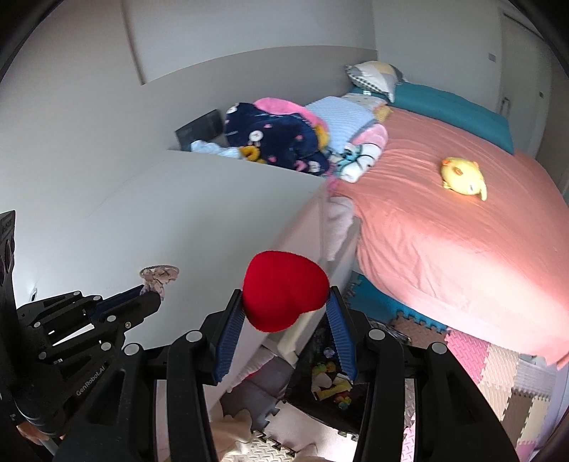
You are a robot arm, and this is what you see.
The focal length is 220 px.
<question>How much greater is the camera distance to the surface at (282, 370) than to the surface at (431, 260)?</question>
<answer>The depth gap between the surface at (431, 260) and the farther surface at (282, 370) is 187 mm.</answer>
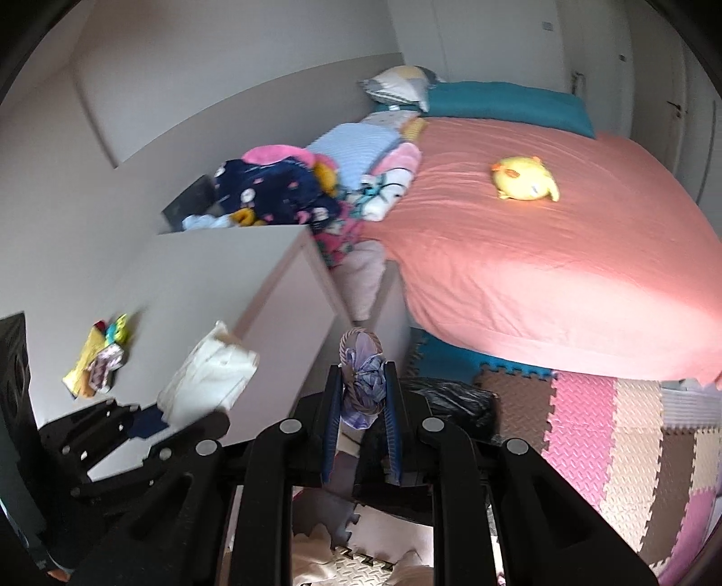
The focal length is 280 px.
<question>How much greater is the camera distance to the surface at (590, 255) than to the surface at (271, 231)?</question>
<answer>The depth gap between the surface at (271, 231) and the farther surface at (590, 255) is 166 mm.</answer>
